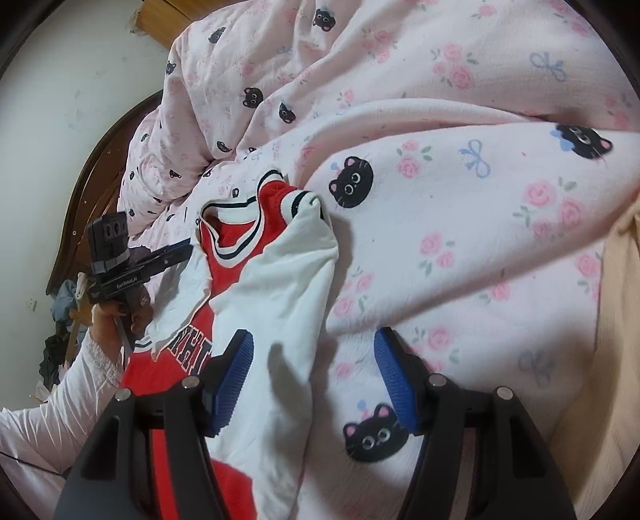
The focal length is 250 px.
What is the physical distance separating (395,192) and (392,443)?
0.119 metres

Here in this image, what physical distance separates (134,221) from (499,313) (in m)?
1.020

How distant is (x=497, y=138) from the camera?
0.077 metres

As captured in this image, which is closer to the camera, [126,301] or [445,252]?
[445,252]

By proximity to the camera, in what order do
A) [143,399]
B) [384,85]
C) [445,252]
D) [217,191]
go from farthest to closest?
1. [217,191]
2. [384,85]
3. [445,252]
4. [143,399]

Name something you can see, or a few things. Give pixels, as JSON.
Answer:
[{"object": "beige cloth", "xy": [616, 320]}]

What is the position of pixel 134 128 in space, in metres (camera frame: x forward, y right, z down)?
(1.059, -1.138, -0.894)

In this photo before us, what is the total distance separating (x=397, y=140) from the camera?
116 mm

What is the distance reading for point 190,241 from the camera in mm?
300

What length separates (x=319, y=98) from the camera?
0.172m

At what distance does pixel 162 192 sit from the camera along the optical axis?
0.534 m

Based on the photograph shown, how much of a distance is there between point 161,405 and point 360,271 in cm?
11.2

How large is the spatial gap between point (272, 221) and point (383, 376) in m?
0.115

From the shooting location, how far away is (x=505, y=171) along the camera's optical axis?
0.247 ft

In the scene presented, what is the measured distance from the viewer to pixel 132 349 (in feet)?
0.940

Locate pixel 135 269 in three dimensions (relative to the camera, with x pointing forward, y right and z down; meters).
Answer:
(0.235, -0.209, -0.001)

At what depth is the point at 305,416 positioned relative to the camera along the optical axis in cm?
11.1

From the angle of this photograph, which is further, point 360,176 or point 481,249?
point 360,176
